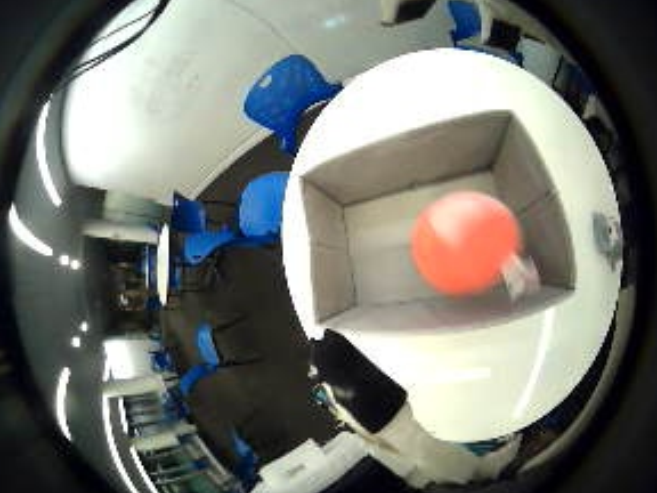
the point at x=272, y=389 depth (from camera) (meters) = 1.48
depth reading for the point at x=201, y=389 (meters) = 2.38
the point at x=343, y=186 camera range (meters) = 0.30
camera depth of the point at x=183, y=149 (meters) = 1.78
the point at x=325, y=238 or the point at x=274, y=348 in front = point at x=325, y=238
spatial distance the point at x=325, y=238 to the point at x=274, y=348 (meters) = 1.72
the point at x=265, y=300 distance to camera (meters) = 1.66
